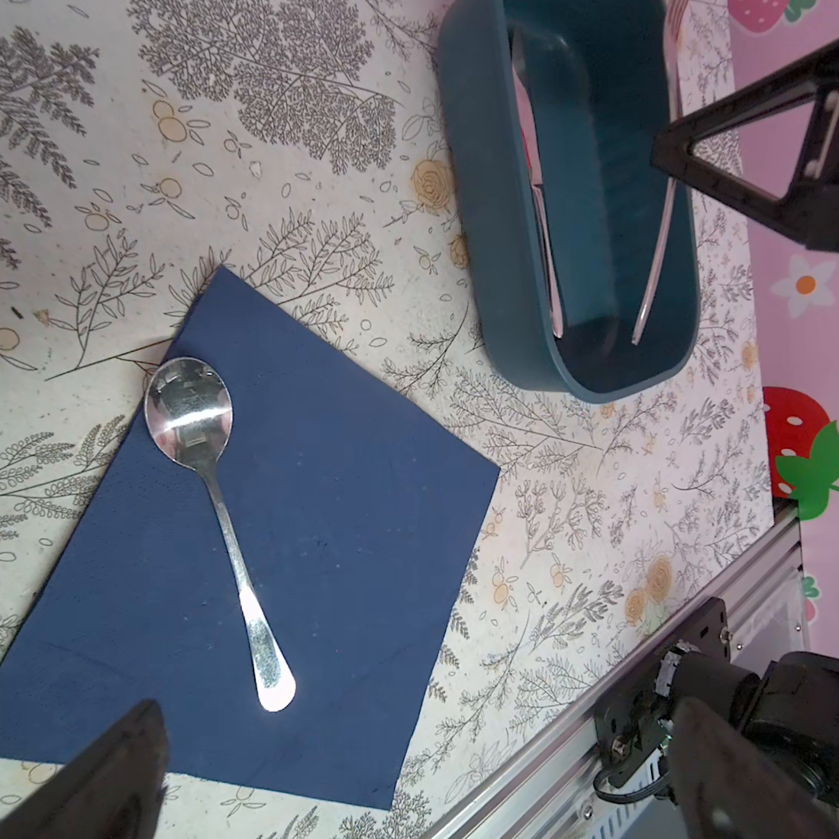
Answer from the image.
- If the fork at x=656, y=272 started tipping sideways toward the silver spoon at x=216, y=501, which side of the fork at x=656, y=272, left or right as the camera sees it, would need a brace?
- left
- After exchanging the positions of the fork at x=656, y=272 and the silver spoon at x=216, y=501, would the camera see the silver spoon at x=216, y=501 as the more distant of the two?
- yes
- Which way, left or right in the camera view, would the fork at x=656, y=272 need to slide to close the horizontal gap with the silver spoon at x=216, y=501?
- left
